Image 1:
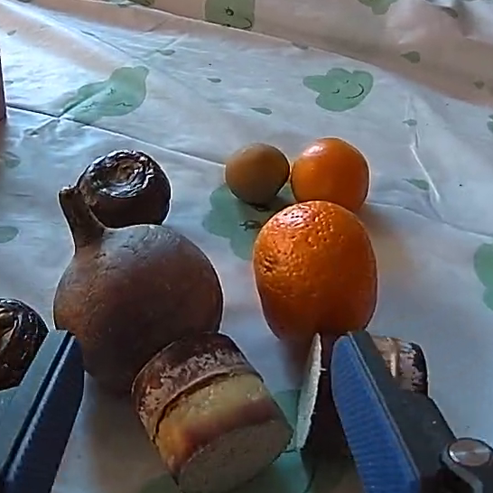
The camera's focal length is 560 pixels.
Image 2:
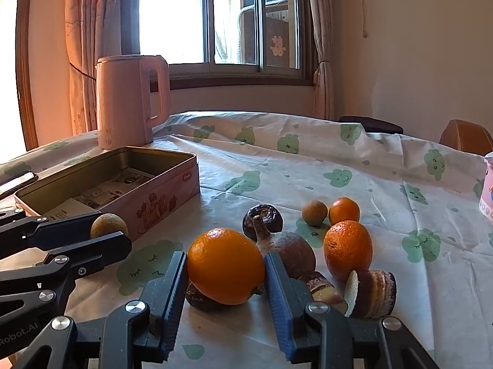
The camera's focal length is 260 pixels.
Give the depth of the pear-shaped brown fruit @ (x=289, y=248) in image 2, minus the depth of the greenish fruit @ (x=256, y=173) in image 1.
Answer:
-76 millimeters
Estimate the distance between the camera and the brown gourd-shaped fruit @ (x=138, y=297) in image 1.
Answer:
136 millimeters
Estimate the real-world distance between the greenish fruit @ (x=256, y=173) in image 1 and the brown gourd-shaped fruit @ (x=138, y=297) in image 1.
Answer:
108 millimeters
